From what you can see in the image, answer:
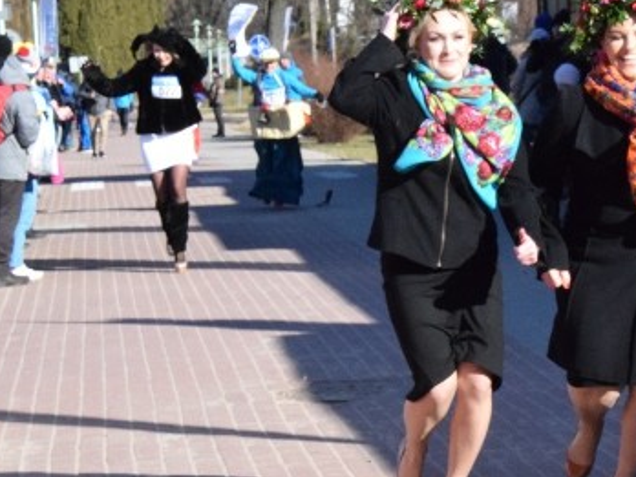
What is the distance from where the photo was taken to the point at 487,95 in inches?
286

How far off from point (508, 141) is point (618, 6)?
0.60 m

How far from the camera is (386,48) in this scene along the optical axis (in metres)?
7.33

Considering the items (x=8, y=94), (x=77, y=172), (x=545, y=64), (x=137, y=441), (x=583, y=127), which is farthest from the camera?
(x=77, y=172)

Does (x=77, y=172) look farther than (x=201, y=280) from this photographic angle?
Yes

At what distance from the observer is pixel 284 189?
77.8 ft

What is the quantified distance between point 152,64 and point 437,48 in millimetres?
9735

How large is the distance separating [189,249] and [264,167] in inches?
185

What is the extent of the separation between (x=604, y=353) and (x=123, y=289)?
9.54m

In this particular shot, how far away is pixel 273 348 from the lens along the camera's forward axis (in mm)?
12344

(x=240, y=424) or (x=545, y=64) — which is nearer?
(x=240, y=424)

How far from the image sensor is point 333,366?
11451mm

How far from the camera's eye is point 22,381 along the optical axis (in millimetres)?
11567

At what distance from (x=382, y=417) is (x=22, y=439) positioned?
5.41 feet

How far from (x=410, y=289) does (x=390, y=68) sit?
2.56 feet

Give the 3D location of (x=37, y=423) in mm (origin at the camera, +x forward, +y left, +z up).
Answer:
(10147, 1337, -882)

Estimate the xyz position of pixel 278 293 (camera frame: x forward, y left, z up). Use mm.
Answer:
(15329, 284, -399)

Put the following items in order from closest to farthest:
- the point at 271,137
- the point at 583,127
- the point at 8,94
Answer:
the point at 583,127
the point at 8,94
the point at 271,137

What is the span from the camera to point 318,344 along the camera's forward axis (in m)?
12.4

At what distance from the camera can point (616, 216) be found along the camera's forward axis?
23.0 feet

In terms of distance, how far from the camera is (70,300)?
51.2 feet

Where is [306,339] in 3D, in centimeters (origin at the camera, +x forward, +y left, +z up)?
(1269, 7, -61)

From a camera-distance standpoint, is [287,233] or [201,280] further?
[287,233]
